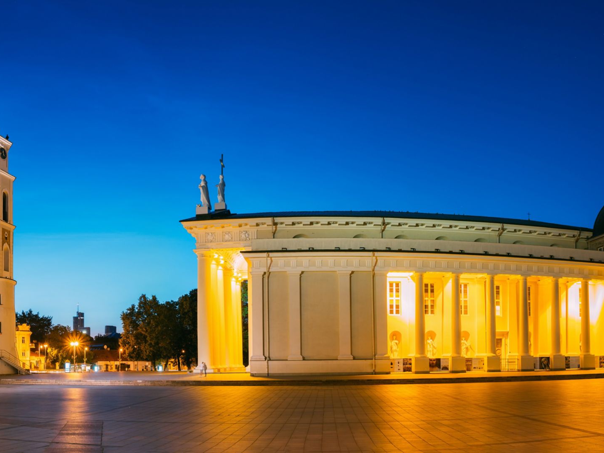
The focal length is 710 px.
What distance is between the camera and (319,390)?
36380 millimetres

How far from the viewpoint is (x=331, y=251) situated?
4809 centimetres

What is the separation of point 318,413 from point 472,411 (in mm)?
5246

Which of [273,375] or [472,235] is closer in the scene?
[273,375]

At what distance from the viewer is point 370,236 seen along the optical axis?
177ft

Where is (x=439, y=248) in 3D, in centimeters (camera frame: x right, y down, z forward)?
(995, 156, 5208)

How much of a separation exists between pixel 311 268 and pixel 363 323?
5.09m

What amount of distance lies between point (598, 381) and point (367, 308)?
1469cm

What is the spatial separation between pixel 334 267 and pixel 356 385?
10.8m

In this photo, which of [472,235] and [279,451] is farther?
[472,235]

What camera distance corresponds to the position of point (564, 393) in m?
32.6

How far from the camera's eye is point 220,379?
4274cm

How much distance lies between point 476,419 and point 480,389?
1407cm

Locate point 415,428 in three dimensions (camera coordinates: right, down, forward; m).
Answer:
(3.11, 5.57, 19.83)

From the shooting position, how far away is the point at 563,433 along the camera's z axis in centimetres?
1875

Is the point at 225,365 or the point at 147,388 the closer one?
the point at 147,388

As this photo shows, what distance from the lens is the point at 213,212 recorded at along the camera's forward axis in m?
53.6

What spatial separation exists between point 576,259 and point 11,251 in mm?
52420

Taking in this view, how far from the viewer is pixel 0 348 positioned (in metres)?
67.1

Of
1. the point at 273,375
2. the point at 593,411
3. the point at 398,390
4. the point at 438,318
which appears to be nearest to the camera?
the point at 593,411

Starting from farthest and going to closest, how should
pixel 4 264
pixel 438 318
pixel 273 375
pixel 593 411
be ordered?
pixel 4 264
pixel 438 318
pixel 273 375
pixel 593 411

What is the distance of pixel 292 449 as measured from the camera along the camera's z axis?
53.0 feet

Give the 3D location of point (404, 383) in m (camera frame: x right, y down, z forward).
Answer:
(5.84, 8.93, 40.87)
